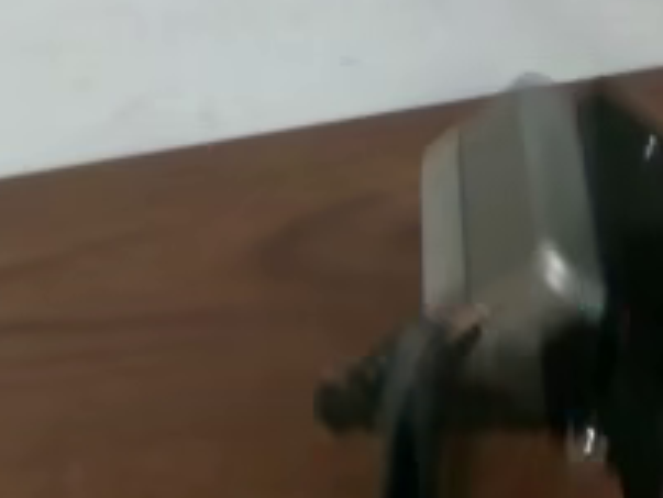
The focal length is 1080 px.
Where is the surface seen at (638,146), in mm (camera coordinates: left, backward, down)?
(-47, -161, -16)

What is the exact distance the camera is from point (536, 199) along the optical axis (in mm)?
140

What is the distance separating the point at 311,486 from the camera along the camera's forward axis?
0.515m

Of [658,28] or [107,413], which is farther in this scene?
[658,28]

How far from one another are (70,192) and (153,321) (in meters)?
0.122

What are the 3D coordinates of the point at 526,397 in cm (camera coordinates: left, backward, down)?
(-2.7, -14.6, 2.0)

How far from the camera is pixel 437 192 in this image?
0.526 ft

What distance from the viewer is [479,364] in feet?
0.466

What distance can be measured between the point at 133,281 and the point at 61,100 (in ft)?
0.394

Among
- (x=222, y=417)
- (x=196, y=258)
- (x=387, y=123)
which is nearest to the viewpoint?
(x=222, y=417)

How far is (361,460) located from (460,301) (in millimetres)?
390

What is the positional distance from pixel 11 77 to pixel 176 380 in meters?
0.206

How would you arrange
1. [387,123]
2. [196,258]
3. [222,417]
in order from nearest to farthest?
[222,417], [196,258], [387,123]

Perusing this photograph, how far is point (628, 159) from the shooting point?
0.157m

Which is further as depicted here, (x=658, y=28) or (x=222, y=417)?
(x=658, y=28)

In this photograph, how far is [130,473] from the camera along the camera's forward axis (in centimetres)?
53.5

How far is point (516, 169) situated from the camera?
0.481 feet

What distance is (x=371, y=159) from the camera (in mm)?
648

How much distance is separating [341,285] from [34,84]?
0.709ft

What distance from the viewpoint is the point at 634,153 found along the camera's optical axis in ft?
0.525

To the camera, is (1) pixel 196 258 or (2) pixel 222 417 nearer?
(2) pixel 222 417

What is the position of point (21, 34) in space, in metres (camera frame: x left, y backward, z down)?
(0.171, -0.609, -0.120)

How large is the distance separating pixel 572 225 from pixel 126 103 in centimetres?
54.2
